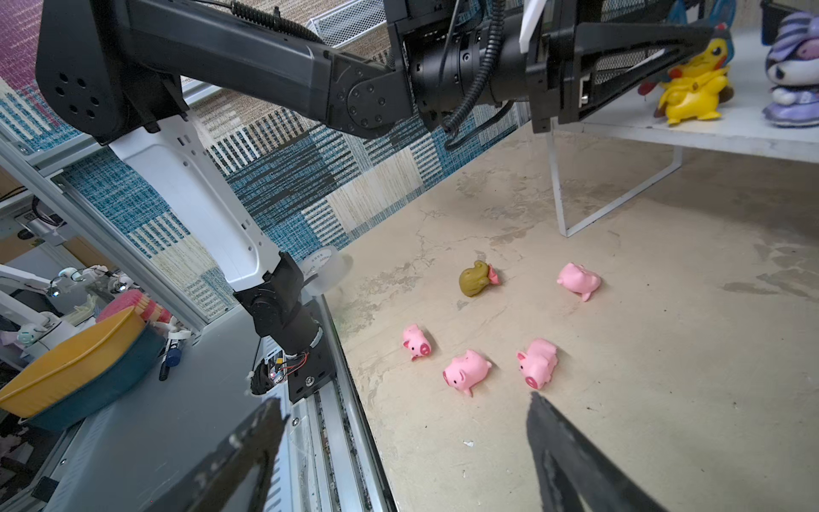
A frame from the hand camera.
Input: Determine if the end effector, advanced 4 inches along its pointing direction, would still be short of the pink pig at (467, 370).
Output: yes
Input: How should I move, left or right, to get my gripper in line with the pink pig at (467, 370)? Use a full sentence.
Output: The pink pig at (467, 370) lies to the gripper's right.
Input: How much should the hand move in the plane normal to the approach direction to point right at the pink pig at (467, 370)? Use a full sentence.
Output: The sideways and vertical offset from the gripper's axis to the pink pig at (467, 370) is 2.7 inches to the right and 5.9 inches down.
